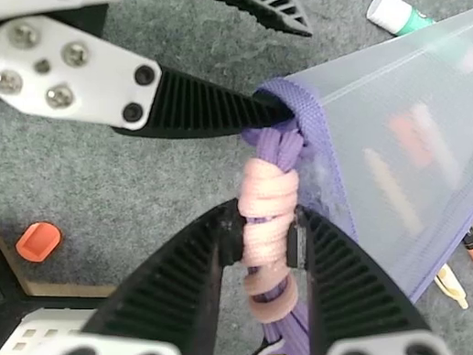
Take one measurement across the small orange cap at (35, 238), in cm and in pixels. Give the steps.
Actual span ≈ 1.9 cm
Edge pixels: (26, 229), (50, 253)
Span in pixels = √((50 − 26)² + (253 − 229)²) = 34 px
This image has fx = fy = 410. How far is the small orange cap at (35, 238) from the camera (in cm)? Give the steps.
Depth = focal length × actual span / span in pixels = 410 × 1.9 / 34 = 22.9 cm
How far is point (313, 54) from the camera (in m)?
0.266
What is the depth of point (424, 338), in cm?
7.6
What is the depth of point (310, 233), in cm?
11.3
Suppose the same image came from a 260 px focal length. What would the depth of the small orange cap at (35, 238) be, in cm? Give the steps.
Depth = focal length × actual span / span in pixels = 260 × 1.9 / 34 = 14.5 cm
